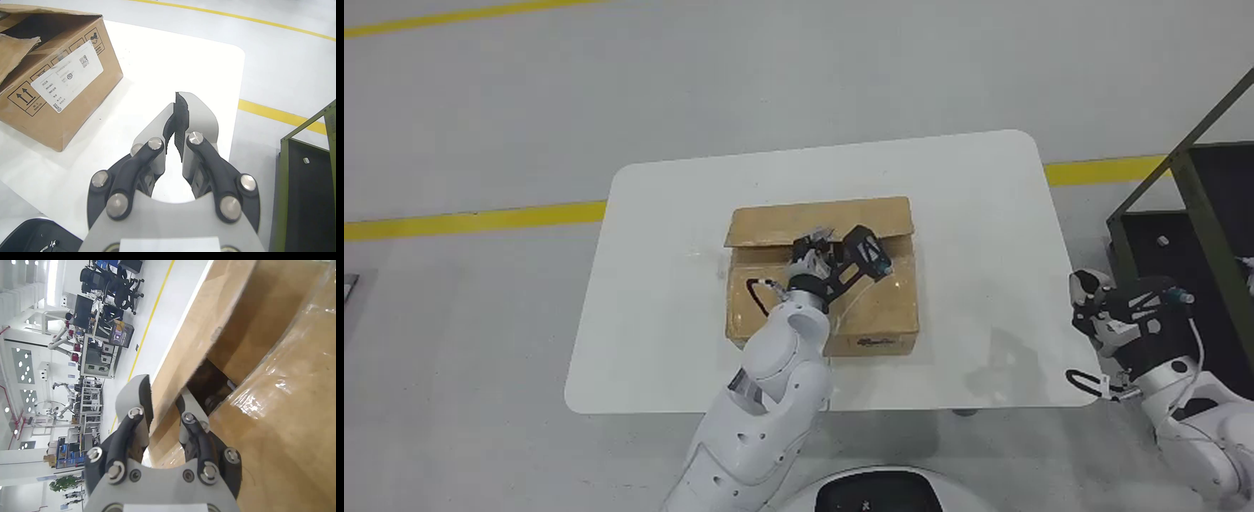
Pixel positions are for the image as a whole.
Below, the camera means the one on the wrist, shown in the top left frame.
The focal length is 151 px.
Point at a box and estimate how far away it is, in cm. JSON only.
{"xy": [61, 76], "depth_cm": 25.2}
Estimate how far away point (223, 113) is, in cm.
35.4
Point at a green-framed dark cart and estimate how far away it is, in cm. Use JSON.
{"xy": [313, 181], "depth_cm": 72.3}
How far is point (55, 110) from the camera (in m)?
0.265
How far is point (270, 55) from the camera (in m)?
1.503
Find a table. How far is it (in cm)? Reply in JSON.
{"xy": [170, 69], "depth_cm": 44.1}
